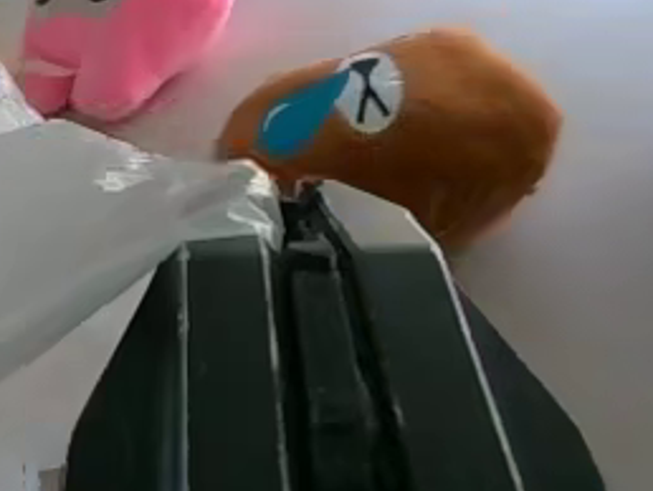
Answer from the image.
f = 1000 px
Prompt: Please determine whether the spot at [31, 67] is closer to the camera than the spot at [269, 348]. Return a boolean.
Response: false

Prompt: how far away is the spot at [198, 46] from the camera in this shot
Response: 40 centimetres

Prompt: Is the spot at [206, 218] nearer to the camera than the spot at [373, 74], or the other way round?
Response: the spot at [206, 218]

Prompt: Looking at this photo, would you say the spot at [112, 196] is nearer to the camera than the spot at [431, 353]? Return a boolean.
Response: false

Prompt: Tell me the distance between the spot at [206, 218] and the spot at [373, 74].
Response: 18 centimetres

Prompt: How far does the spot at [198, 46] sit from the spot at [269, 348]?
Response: 35 centimetres

